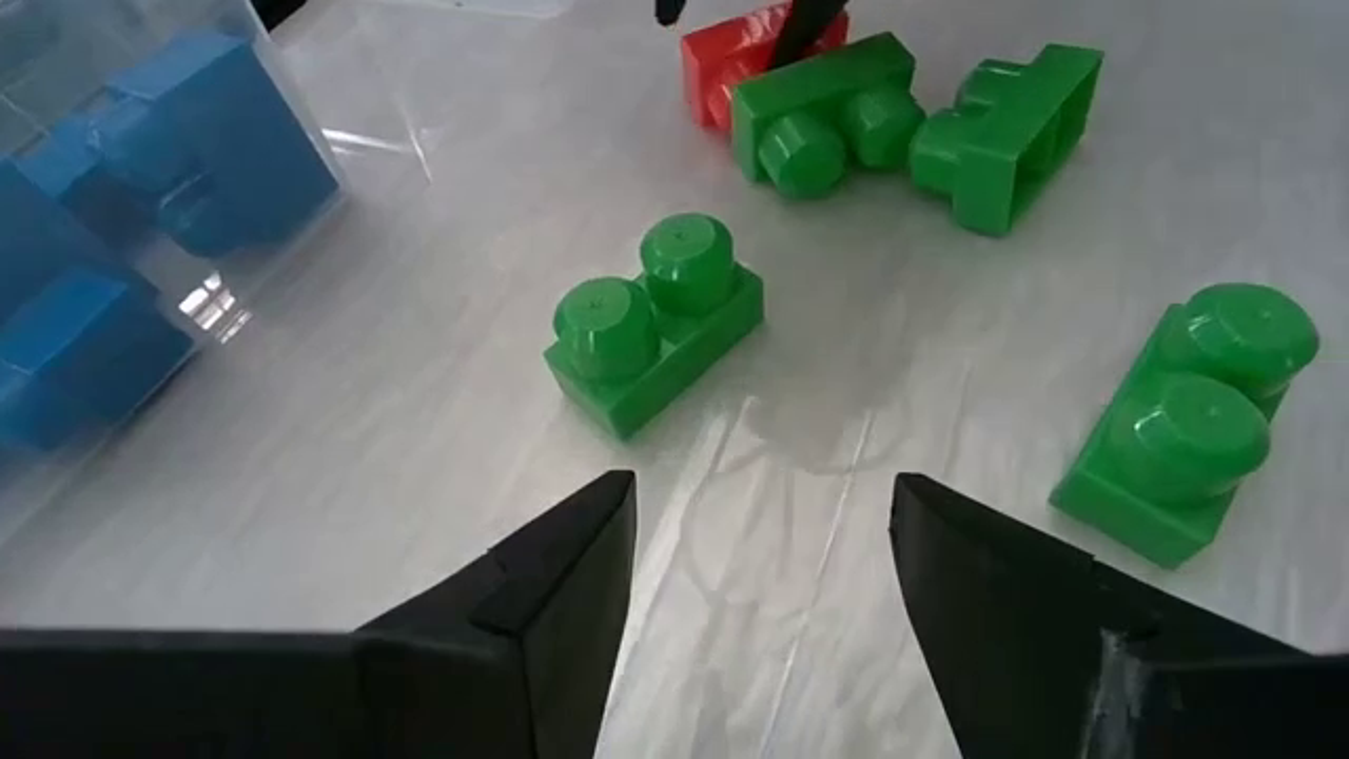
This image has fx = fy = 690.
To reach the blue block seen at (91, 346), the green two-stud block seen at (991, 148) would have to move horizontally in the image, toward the left.
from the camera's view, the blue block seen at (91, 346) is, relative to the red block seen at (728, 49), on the left.
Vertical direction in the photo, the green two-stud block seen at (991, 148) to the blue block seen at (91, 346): down.
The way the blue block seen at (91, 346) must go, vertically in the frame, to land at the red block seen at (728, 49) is up.
